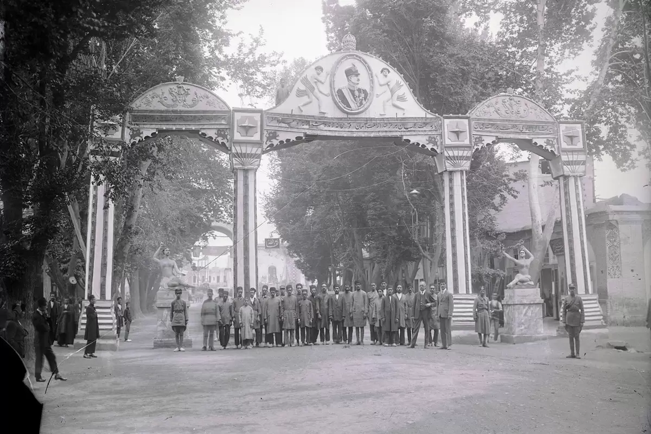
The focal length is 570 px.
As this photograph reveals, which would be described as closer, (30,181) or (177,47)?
(30,181)

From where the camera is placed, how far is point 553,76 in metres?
18.1

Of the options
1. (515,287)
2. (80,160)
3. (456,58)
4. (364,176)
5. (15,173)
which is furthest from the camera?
(364,176)

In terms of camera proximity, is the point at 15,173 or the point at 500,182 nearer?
the point at 15,173

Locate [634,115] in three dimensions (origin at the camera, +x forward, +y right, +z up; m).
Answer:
(11.34, 6.13, 2.02)

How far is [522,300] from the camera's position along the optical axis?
13.5m

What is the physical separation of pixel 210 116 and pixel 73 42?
14.7 feet

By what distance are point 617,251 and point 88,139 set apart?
14.2 metres

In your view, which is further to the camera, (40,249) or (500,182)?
(500,182)

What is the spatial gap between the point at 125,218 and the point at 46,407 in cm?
1077

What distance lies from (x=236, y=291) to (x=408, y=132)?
6.03m

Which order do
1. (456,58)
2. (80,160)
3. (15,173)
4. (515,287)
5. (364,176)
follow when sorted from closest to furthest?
(15,173) < (80,160) < (515,287) < (456,58) < (364,176)

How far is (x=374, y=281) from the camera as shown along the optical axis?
30.2 meters

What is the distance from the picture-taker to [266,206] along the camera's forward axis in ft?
97.7

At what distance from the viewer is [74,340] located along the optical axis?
1235 centimetres

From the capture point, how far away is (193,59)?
16438mm

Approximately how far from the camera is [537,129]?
15.3 metres

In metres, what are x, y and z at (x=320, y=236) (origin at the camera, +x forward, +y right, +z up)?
(28.11, -0.25, -0.97)

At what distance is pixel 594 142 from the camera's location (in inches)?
648

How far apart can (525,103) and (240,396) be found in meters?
11.8

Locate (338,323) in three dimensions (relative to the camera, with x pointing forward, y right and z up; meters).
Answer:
(14.07, 0.33, -2.61)

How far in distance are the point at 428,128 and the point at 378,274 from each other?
13350 millimetres

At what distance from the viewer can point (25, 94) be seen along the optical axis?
7.68m
